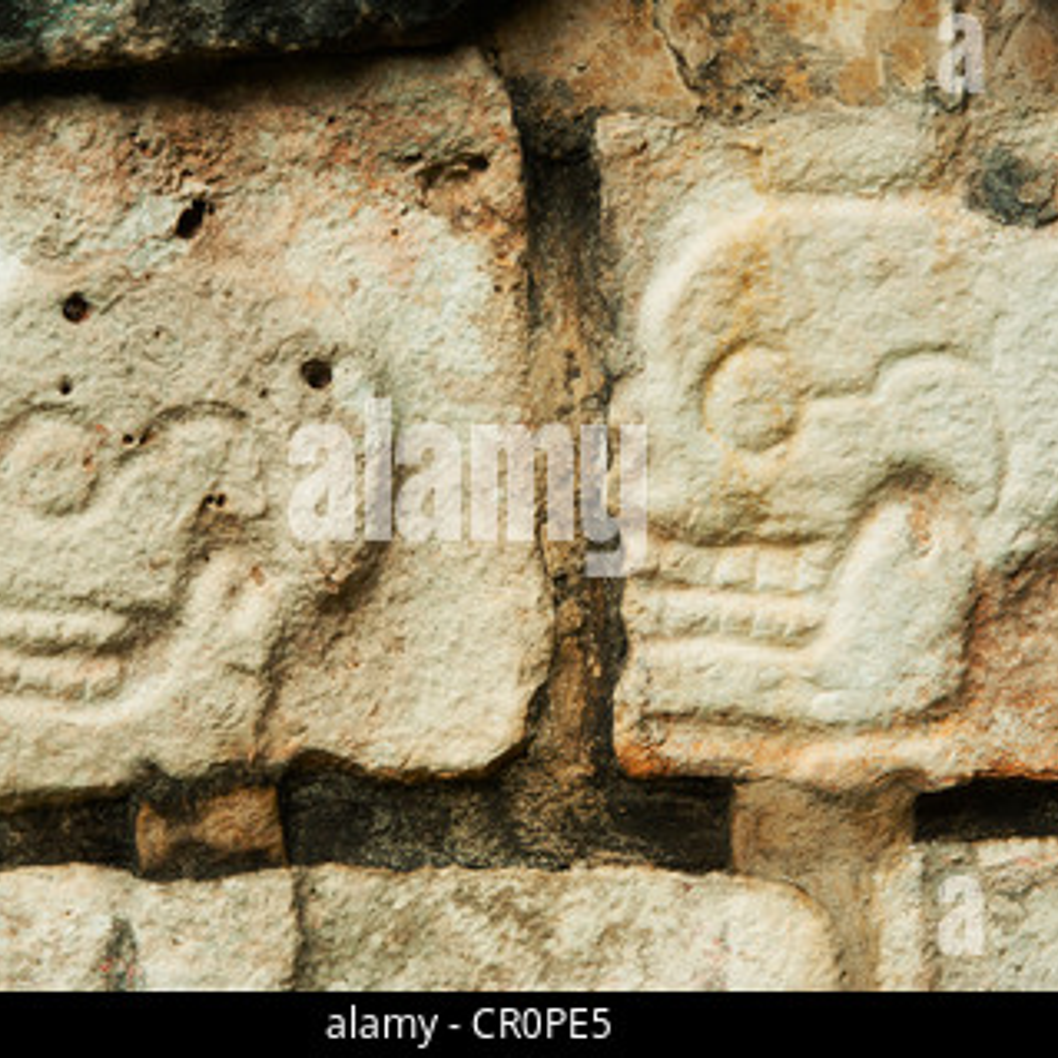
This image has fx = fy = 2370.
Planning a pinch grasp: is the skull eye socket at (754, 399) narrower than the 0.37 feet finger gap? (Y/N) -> Y
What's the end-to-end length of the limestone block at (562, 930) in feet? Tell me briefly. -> My estimate is 0.9 feet.
